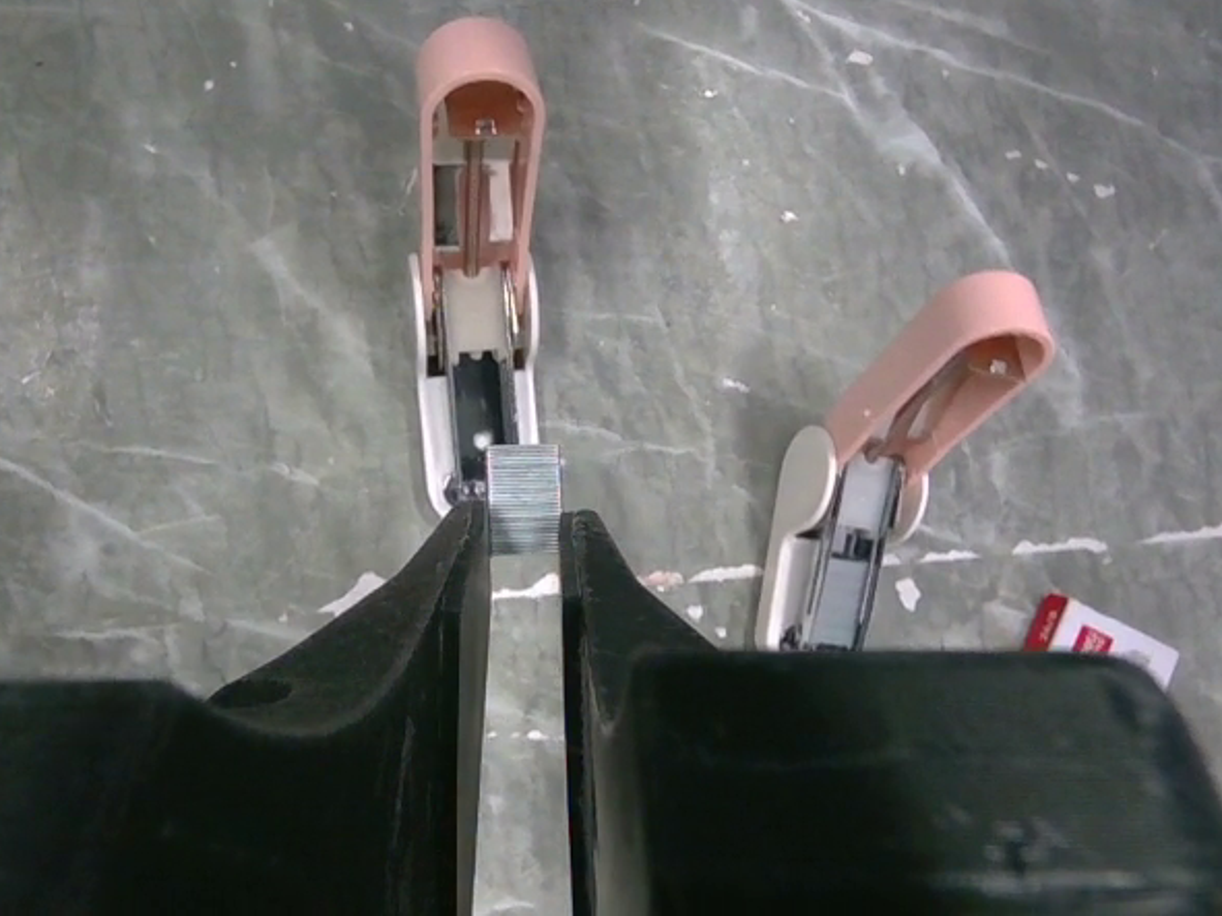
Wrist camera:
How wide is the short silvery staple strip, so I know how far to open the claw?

About 1.2 cm across.

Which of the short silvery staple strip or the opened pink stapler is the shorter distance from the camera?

Closer: the short silvery staple strip

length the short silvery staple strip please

Somewhere around 1.8 cm.

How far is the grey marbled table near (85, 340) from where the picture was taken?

20.3 cm.

